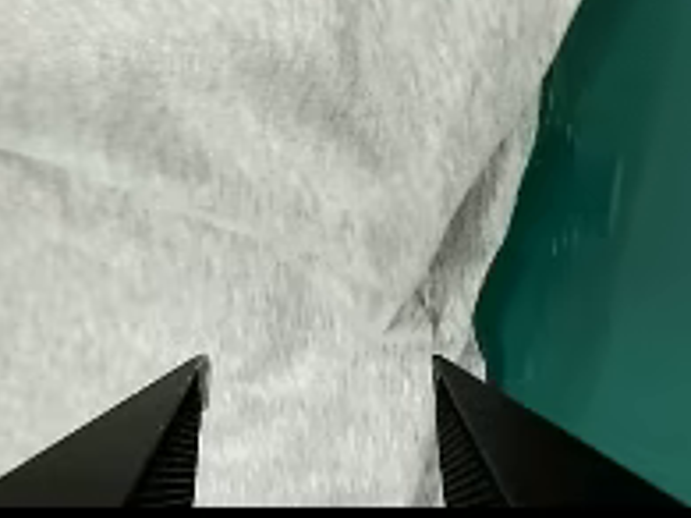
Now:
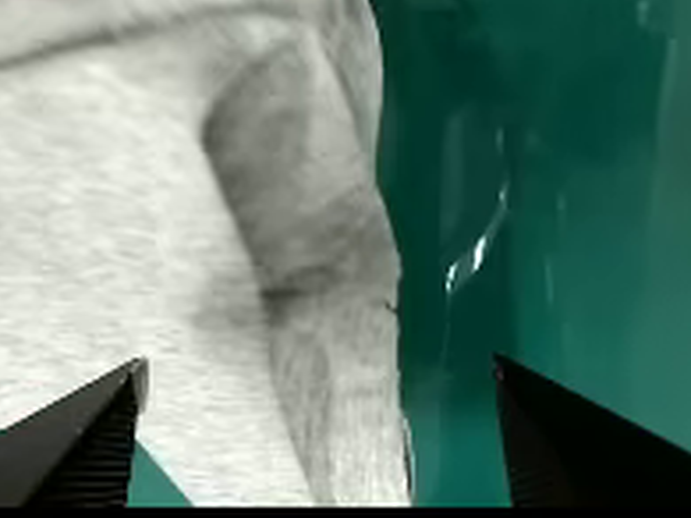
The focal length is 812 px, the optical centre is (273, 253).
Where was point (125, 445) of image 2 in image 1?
on the gripper
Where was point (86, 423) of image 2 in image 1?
on the gripper
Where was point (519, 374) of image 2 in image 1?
on the gripper
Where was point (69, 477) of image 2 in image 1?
on the gripper
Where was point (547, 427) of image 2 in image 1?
on the gripper
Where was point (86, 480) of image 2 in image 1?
on the gripper
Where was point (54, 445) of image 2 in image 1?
on the gripper
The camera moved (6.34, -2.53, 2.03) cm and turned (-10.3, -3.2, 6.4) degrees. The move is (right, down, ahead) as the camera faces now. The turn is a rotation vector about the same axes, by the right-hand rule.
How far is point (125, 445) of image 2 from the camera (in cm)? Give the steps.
In image 1: it moves with the camera, so can't triangulate
Depth by eye ≈ 15.7 cm
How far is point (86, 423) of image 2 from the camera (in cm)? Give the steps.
In image 1: it moves with the camera, so can't triangulate
Depth by eye ≈ 13.6 cm
